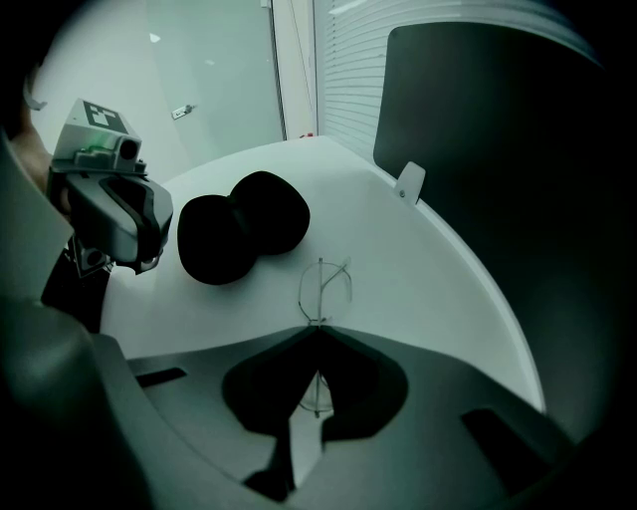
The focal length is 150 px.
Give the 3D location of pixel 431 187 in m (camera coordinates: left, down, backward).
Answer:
(-0.149, -0.087, -0.162)

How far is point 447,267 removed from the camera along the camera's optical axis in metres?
0.14

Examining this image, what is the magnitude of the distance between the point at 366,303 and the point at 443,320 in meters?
0.08

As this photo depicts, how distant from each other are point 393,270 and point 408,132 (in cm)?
19.0

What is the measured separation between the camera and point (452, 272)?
0.447ft

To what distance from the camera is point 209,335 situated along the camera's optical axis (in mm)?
116

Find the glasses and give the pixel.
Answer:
(323, 284)

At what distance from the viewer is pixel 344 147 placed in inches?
13.41

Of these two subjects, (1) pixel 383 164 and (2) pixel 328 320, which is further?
(1) pixel 383 164

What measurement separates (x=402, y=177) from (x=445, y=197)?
0.07 m

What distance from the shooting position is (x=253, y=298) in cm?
13.6

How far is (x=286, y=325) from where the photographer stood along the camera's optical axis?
0.12 m

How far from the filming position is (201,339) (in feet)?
0.37

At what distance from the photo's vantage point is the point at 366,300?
0.13 metres

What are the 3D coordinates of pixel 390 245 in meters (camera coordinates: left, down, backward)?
(-0.082, -0.009, -0.161)

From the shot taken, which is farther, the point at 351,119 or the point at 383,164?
the point at 351,119

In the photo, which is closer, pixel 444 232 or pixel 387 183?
pixel 444 232

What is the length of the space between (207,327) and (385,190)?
0.30m
